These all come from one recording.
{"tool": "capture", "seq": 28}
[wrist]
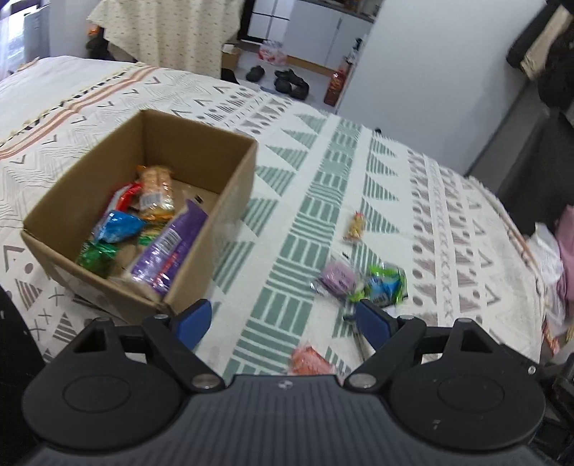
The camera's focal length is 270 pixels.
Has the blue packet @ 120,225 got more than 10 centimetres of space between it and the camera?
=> yes
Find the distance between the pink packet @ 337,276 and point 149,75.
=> ~69.4 centimetres
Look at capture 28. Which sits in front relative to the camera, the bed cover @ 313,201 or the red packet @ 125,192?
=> the red packet
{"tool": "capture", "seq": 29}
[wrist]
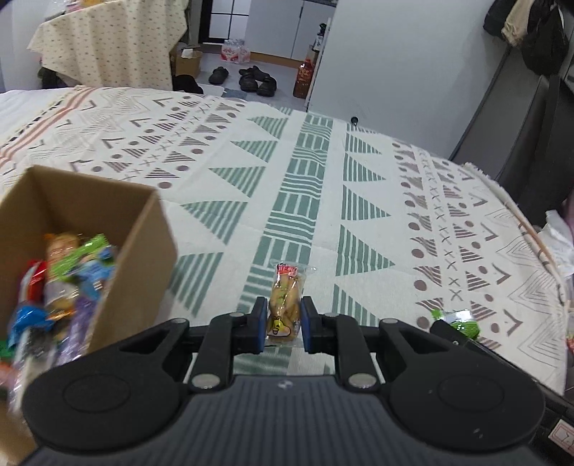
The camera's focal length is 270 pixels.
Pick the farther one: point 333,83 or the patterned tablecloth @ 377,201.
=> point 333,83
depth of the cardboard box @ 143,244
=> ~14.5 centimetres
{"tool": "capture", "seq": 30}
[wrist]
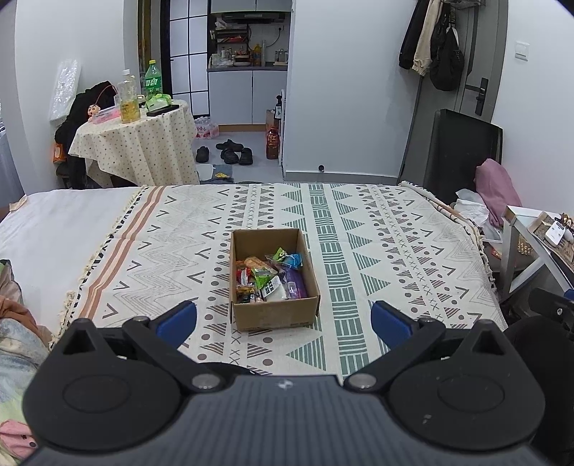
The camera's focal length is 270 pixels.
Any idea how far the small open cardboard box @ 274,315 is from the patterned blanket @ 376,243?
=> ~38.7 centimetres
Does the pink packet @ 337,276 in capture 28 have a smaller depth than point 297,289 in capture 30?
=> yes
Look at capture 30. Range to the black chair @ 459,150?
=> ~84.7 centimetres
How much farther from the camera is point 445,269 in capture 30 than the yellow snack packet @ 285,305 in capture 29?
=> 47.2 centimetres
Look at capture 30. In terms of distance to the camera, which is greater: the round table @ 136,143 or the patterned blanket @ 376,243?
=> the round table
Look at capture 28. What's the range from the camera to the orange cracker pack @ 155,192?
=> ~25.7 centimetres
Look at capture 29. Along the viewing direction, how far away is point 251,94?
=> ~152.8 centimetres
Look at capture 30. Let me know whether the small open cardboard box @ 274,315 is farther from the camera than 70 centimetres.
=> no
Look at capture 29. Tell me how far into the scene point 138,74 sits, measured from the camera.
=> ~60.2 centimetres
